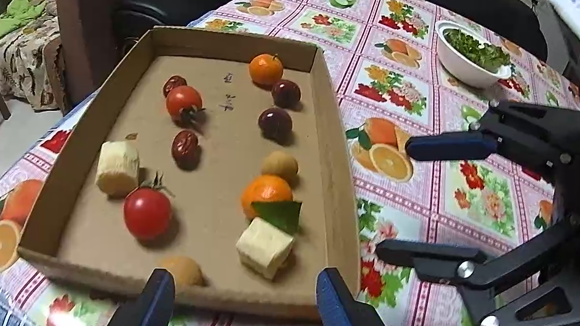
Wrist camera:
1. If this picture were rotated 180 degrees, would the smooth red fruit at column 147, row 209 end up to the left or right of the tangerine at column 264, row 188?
right
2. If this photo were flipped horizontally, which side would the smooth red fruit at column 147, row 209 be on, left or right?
right
